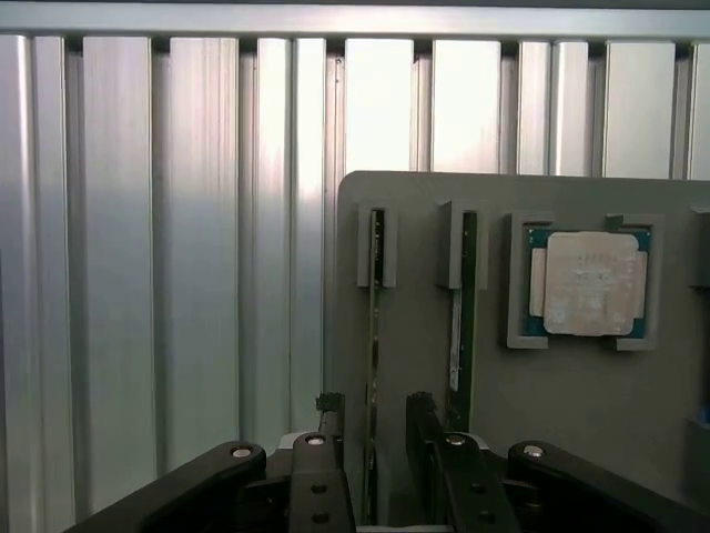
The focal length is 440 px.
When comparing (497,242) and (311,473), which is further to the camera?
(497,242)

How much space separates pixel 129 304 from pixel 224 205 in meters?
0.064

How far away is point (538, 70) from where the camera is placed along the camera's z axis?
19.9cm

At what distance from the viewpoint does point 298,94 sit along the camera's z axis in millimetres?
200

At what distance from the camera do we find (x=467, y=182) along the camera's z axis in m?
0.193

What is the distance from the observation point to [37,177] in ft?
0.659

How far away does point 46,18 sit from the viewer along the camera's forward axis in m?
0.197

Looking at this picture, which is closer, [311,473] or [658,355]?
[311,473]

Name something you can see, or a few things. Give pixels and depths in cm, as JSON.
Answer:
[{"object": "grey holder", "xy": [555, 422], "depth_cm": 19.7}]

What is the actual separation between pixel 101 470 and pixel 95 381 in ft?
0.141

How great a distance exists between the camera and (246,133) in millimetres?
202

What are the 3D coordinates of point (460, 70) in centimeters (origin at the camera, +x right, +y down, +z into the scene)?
(4.9, -9.2, 19.9)

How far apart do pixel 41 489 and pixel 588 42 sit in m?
0.332

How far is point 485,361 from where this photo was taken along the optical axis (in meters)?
0.195

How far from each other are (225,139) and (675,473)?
0.257 meters

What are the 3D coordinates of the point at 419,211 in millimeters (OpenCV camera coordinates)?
(29, -27, 193)

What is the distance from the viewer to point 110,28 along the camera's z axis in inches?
7.76
